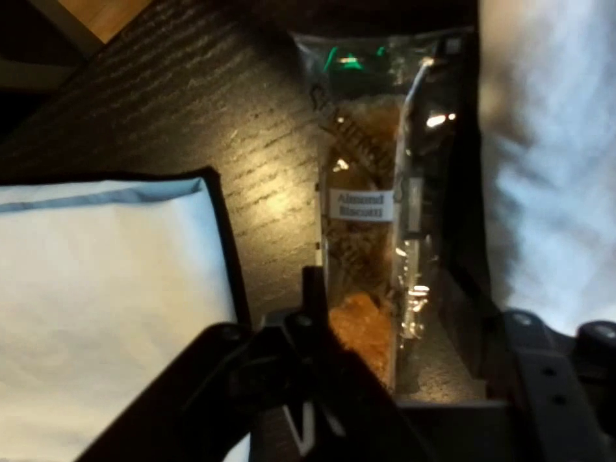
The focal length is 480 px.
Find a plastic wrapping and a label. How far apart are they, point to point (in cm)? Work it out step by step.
Plastic wrapping: at (382, 80), depth ≈ 14.6 cm
Label: at (356, 205), depth ≈ 15.4 cm
Offset across the image ≈ 3.9 cm
Depth offset = 15.4 − 14.6 = 0.8 cm
Total distance = √(offset across the image² + depth offset²) = √(3.9² + 0.8²) = 4.0 cm
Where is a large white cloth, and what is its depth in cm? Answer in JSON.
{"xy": [50, 294], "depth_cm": 20.3}
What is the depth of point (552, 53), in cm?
13.1
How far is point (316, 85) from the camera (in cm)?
16.1
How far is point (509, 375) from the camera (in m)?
0.100
